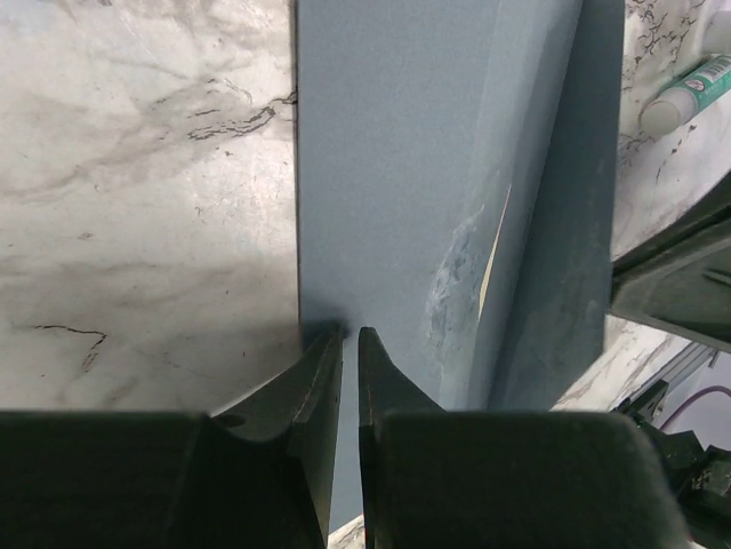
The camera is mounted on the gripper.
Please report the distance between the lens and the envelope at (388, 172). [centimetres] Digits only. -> 13.8
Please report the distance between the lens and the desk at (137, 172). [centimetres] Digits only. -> 9.6
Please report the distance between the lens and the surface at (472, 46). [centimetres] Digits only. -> 13.7
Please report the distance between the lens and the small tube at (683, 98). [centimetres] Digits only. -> 21.5
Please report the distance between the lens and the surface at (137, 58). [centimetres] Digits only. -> 8.7
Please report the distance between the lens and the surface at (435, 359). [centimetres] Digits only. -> 19.7
